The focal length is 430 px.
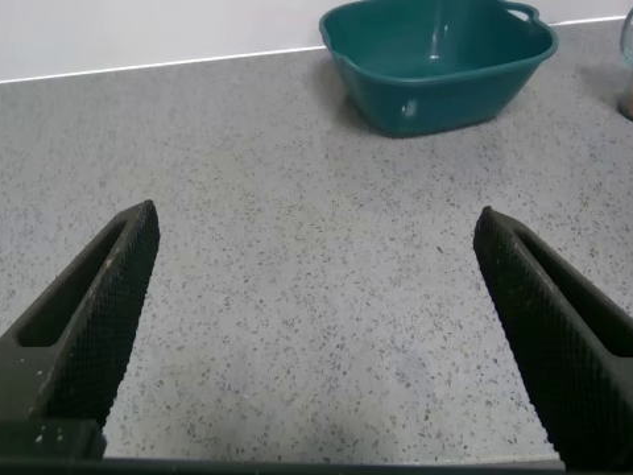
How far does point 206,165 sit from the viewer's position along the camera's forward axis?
43.2 centimetres

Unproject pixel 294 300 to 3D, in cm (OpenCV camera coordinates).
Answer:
(-1.7, 4.6, 31.5)

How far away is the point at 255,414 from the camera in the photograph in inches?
10.11

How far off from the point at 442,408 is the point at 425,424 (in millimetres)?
15

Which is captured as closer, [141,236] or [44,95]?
[141,236]

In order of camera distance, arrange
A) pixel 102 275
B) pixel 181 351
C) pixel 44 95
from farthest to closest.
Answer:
pixel 44 95, pixel 181 351, pixel 102 275

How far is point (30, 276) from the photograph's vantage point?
33.2 centimetres

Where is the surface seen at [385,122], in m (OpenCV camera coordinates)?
(0.070, -0.118, 0.444)

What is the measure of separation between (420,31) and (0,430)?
58.8cm

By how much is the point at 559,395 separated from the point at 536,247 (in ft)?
0.115

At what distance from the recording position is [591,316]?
90mm

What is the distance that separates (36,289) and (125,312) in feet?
0.961

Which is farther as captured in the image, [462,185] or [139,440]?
[462,185]

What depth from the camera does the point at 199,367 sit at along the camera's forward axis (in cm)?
27.7

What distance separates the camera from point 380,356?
284 millimetres

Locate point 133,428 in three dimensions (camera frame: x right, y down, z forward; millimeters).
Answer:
(-111, 116, 250)

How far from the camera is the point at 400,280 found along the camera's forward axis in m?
0.328

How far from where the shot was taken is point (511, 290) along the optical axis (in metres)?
0.108

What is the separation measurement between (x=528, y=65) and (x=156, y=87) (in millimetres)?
439

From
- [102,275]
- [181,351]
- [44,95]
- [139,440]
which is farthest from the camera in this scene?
[44,95]

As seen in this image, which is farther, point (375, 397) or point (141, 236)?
point (375, 397)

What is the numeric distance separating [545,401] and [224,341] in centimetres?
23.2

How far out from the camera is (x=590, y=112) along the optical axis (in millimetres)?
480
